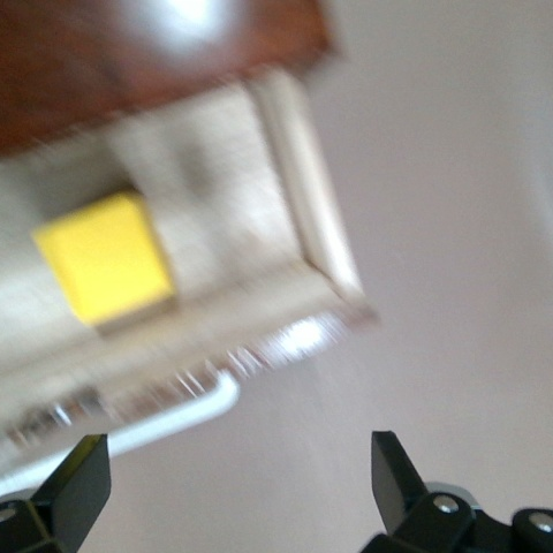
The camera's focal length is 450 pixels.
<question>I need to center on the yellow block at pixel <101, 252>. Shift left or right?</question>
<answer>left</answer>
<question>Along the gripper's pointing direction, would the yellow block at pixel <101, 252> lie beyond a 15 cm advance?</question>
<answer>nope</answer>
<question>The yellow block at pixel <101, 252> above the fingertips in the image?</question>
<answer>yep</answer>
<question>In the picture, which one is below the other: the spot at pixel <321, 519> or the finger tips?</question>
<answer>the spot at pixel <321, 519></answer>
